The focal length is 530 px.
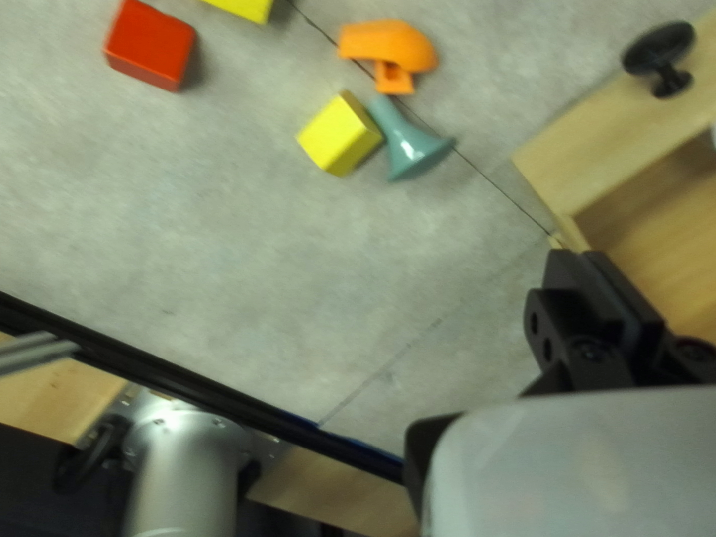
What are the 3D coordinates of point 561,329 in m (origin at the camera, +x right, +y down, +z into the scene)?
(0.049, 0.015, 0.128)

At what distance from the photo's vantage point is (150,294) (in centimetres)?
43.3

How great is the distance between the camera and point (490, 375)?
1.811ft

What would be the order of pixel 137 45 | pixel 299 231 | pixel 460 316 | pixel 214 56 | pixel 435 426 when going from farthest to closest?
pixel 460 316
pixel 299 231
pixel 214 56
pixel 137 45
pixel 435 426

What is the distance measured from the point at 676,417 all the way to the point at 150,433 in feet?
1.697

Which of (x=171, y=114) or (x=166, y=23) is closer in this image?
(x=166, y=23)

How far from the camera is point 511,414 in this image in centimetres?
7.9

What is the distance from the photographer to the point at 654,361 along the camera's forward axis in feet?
0.390

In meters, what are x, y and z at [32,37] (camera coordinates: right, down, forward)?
(-0.188, -0.134, 0.310)

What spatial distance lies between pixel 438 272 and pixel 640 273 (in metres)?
0.157

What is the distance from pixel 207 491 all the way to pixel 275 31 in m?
0.375

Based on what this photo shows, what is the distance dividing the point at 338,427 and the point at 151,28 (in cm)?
41.9

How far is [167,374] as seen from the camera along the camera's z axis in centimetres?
47.7

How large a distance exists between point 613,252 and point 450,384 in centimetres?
25.5

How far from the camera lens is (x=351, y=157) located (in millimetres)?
346

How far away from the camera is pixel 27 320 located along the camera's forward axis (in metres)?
0.414

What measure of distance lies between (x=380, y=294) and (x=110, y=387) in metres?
0.264

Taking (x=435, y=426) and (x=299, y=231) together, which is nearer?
(x=435, y=426)

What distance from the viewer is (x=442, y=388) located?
555 millimetres

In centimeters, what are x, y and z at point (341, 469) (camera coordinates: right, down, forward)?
(-1.9, 23.5, 62.3)

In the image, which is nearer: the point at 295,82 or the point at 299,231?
the point at 295,82

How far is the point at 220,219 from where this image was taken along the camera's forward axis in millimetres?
399

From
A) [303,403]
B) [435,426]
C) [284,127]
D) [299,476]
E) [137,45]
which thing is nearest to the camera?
[435,426]
